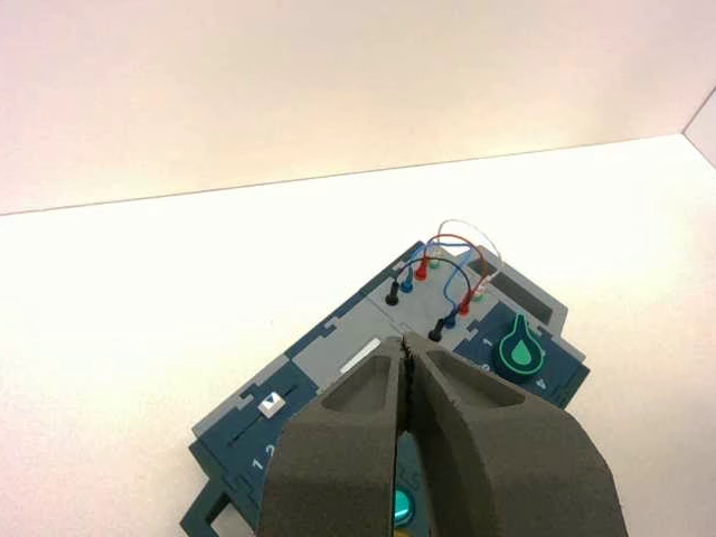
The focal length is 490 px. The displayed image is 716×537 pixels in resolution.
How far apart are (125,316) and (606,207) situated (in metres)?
0.68

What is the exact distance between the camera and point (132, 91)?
531 mm

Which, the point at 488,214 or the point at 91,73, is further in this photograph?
the point at 488,214

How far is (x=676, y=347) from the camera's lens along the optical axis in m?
0.59

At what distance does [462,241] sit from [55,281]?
50.2 cm

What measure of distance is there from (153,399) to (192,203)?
27.2cm

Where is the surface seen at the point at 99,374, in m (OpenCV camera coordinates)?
(-0.267, 0.110, 0.505)

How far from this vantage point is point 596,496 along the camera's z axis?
0.07 m

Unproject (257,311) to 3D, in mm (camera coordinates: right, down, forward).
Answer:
(-116, 50, 566)

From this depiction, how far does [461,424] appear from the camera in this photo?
8.1 cm

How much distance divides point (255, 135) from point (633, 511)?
59.7 cm

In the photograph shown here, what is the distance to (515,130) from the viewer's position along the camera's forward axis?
73.7 cm

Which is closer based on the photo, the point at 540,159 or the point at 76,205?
the point at 76,205

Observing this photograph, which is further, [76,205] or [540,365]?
[76,205]

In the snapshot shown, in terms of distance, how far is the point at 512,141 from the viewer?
75.7cm

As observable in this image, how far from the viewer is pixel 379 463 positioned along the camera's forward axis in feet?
0.23

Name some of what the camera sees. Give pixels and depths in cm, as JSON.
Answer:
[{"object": "knob", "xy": [519, 350], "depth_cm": 44.5}]

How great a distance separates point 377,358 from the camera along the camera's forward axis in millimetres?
116
